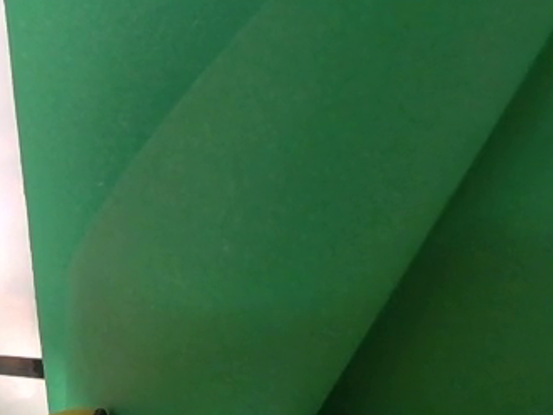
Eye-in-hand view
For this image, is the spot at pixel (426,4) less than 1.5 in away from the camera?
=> no
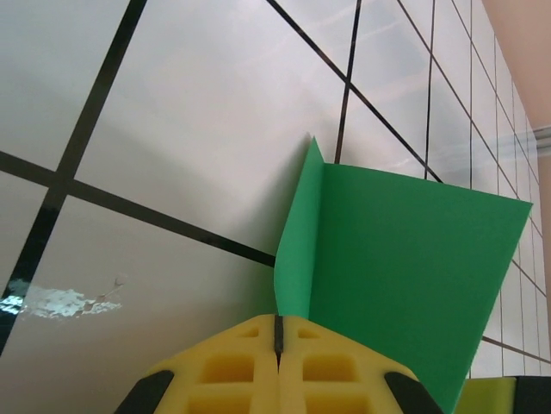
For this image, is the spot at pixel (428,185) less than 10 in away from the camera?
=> yes
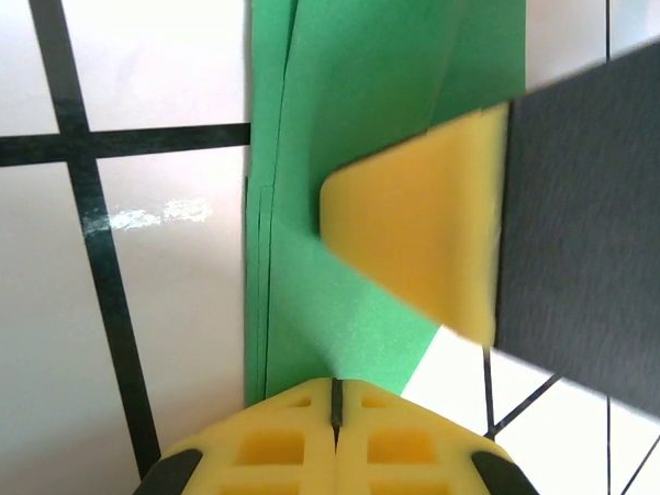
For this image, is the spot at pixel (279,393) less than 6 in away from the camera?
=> yes
